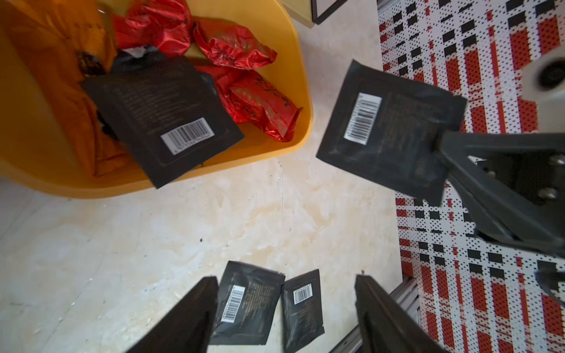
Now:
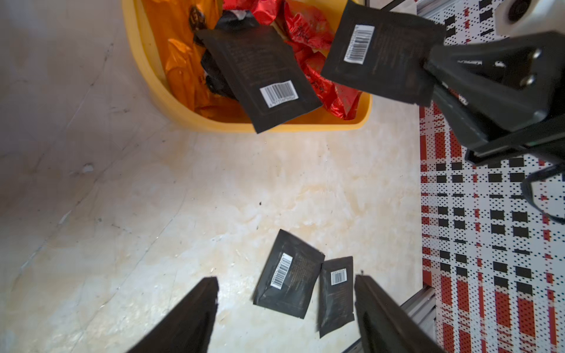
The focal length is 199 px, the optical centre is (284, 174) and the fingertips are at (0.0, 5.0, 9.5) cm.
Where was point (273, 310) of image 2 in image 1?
[228, 345]
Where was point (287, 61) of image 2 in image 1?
[200, 95]
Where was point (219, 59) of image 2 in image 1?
[106, 112]
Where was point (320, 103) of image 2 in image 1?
[243, 135]
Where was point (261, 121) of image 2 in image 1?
[161, 174]
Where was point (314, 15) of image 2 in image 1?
[237, 34]
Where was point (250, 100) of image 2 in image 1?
[148, 152]
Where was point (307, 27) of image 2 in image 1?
[230, 48]
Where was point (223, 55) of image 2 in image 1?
[113, 105]
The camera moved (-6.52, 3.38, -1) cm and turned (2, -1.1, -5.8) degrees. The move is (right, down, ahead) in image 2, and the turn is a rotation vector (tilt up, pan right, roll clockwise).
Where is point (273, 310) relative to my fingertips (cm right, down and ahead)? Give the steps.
Same point in image 1: (228, 345)
Lens distortion: small
Without the rotation = (228, 345) rotated by (-2, 1.1, 5.8) degrees = (213, 350)
Parallax in x = 213 - 273 = -60 px
Pixels from centre = 213 - 284 = -71 px
Depth = (focal length * move right - pixels from centre * move ahead) / parallax = (199 * (-6.52) - (-71) * (-1)) / (-60) = (-1297.48 - 71) / (-60) = -1368.48 / (-60) = 22.8 cm
Right of the camera: about -1.3 cm
Down from the camera: about 14.7 cm
Offset = (right, down, depth) - fingertips = (-1.3, 14.7, 22.8) - (0.0, 5.0, 9.5) = (-1.3, 9.7, 13.3) cm
Between the fingers? no
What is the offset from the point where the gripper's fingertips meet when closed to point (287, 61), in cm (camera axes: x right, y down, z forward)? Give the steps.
Same point in image 1: (200, 95)
Lens distortion: small
Without the rotation = (200, 95) rotated by (-2, 1.1, 5.8) degrees = (213, 96)
Parallax in x = 213 - 287 = -74 px
Pixels from centre = 213 - 284 = -71 px
Depth = (focal length * move right - pixels from centre * move ahead) / parallax = (199 * (-6.52) - (-71) * (-1)) / (-74) = (-1297.48 - 71) / (-74) = -1368.48 / (-74) = 18.5 cm
Right of the camera: about 0.3 cm
Down from the camera: about -9.9 cm
Offset = (right, down, depth) - fingertips = (0.3, -9.9, 18.5) - (0.0, 5.0, 9.5) = (0.3, -14.9, 9.0) cm
Between the fingers? no
